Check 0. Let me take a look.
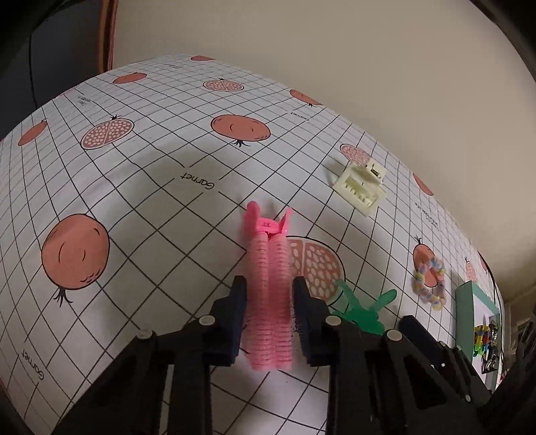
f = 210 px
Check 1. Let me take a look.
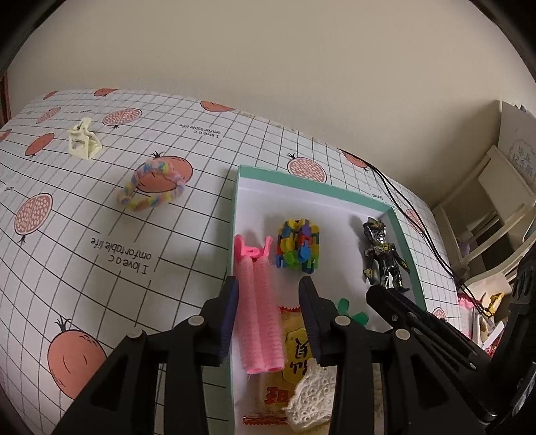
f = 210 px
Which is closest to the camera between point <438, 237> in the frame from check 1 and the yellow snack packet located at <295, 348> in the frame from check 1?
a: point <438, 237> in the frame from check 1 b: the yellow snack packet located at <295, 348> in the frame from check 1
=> b
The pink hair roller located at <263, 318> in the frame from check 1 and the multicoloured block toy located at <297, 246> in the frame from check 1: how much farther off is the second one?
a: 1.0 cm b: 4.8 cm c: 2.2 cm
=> b
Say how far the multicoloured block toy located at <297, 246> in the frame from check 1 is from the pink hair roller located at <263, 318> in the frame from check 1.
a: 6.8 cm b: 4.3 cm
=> a
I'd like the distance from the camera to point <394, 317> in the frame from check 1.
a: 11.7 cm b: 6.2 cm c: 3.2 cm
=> a
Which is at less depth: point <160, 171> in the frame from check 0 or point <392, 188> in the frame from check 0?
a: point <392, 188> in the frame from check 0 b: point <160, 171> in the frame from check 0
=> b
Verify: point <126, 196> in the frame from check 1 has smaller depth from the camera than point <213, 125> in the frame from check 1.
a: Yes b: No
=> a
